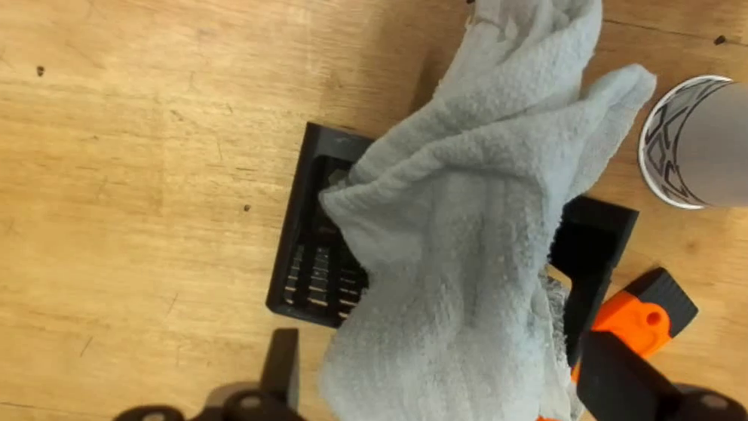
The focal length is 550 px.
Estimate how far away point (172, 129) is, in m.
0.337
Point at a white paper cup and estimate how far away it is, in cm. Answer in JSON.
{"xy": [720, 147], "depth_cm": 27.7}
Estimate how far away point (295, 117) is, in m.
0.334
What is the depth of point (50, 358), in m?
0.381
